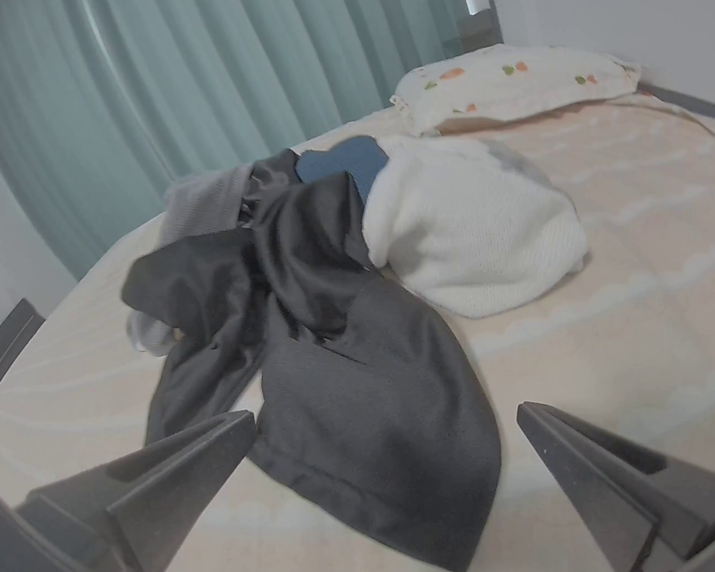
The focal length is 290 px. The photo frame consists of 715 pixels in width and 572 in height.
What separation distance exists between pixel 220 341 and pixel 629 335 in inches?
10.72

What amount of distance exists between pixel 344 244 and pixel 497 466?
0.160 m

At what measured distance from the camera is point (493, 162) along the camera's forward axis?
174 millimetres

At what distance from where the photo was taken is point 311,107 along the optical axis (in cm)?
120.0

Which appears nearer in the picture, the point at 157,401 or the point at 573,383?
the point at 573,383

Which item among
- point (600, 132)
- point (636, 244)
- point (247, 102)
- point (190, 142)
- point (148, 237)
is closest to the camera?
point (636, 244)

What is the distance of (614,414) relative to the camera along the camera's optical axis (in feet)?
0.319

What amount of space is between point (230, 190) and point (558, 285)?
0.323 m

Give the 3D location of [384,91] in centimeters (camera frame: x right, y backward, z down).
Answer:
(11.4, -116.1, -89.6)

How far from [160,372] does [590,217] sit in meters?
0.430

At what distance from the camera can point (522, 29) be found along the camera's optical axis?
56.4 centimetres

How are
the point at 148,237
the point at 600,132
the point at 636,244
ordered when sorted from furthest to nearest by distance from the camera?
the point at 148,237 > the point at 600,132 > the point at 636,244

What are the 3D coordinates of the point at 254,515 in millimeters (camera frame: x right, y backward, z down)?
(-58, -132, 126)

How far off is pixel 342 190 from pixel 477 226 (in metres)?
0.099

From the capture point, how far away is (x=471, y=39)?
2.818 ft

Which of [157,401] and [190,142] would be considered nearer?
[157,401]

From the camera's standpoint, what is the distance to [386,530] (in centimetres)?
9.9

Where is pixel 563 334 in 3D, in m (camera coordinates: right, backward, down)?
(0.115, -0.138, 0.029)

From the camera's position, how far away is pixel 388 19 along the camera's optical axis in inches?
37.56

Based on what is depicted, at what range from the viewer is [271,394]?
0.174 metres

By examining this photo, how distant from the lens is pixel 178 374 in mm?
231

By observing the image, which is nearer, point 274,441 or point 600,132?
point 274,441

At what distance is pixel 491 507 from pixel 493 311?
109 millimetres
